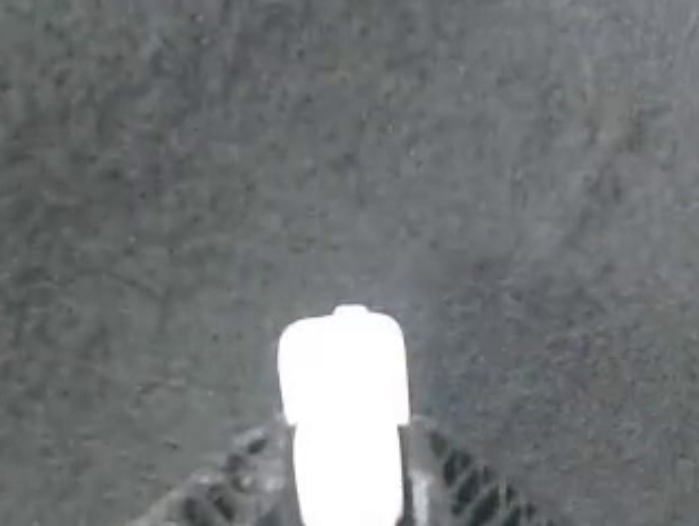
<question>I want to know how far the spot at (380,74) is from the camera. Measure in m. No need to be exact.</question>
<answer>0.15 metres</answer>
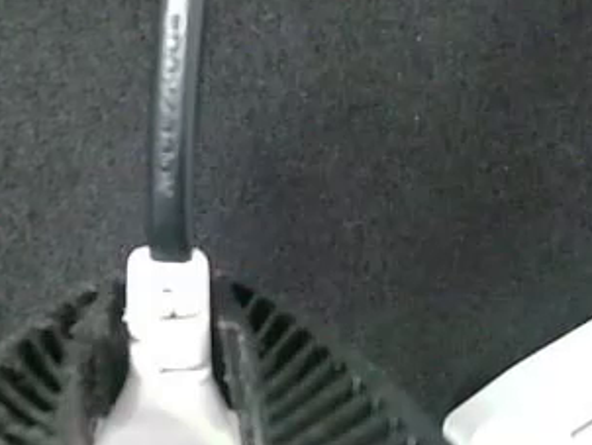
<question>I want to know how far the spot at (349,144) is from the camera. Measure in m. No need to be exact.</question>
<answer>0.16 metres</answer>
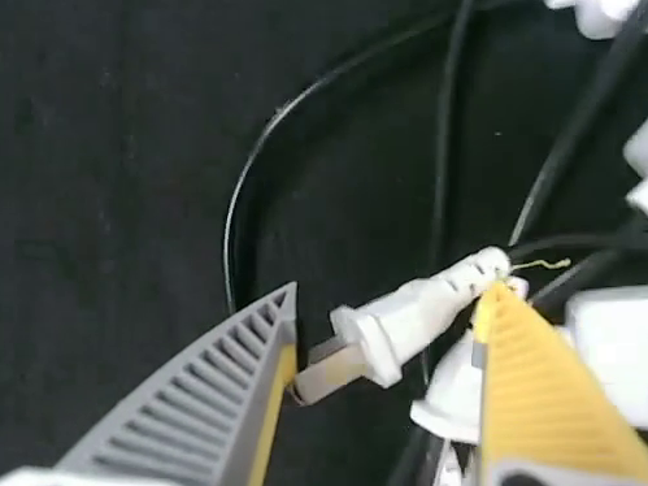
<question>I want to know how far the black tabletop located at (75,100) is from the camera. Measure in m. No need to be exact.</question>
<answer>0.14 metres</answer>
